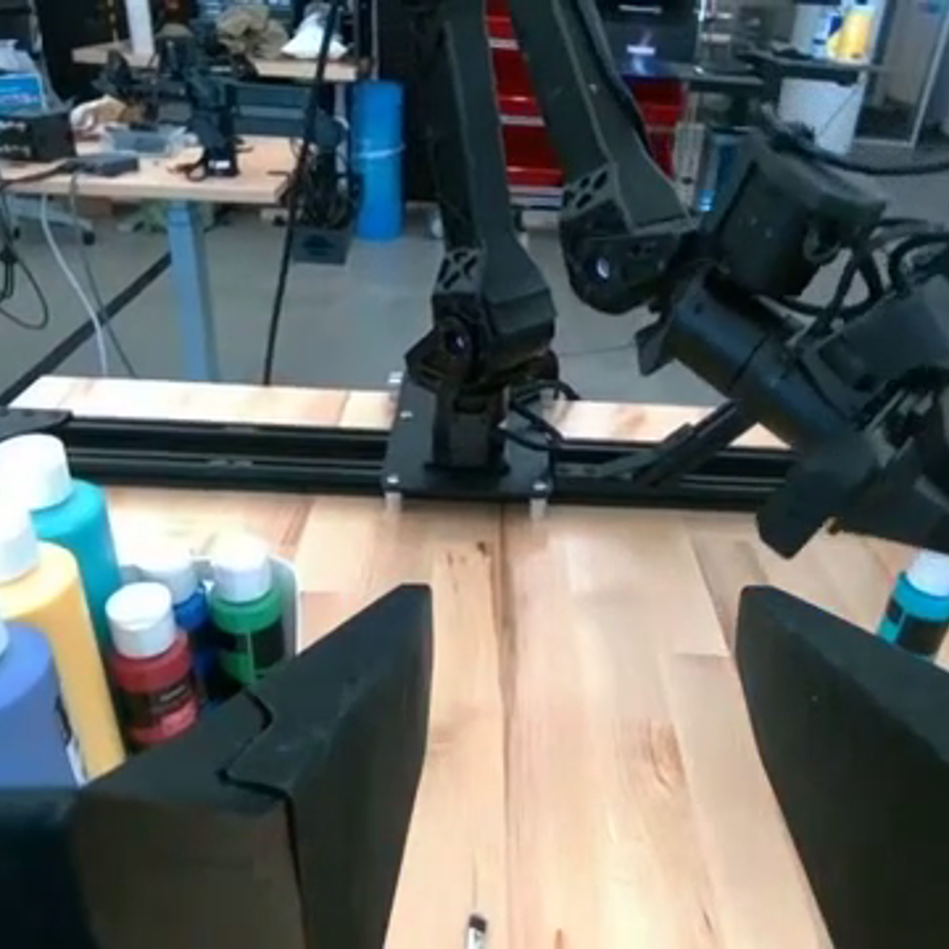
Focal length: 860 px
### Would a person facing the camera see the teal bottle at pixel (35,478) to the right of the green paint bottle at pixel (246,602)? Format: JSON
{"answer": "yes"}

### If a strip of tape covers one side edge of the picture far enough to hide the yellow bottle at pixel (27,570) but not the white-capped blue bottle at pixel (918,618), which edge is it on: right or left? Format: JSON
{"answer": "left"}

### If one arm comes in from the left edge of the photo and another from the right, which arm is farther from the white-capped blue bottle at pixel (918,618), left or right? Format: JSON
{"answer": "left"}

### The teal bottle at pixel (35,478) would fall on which page of a book spread, right or left, if the image is printed as-is? Format: JSON
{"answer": "left"}

### False or true: from the camera, it is false that the yellow bottle at pixel (27,570) is right of the green paint bottle at pixel (246,602)? Format: JSON
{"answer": "true"}

### If someone wrongly assumed the yellow bottle at pixel (27,570) and the white-capped blue bottle at pixel (918,618) were equally far from the camera, would they underestimate or overestimate how big the white-capped blue bottle at pixel (918,618) is compared with the yellow bottle at pixel (27,570)? Format: JSON
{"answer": "underestimate"}

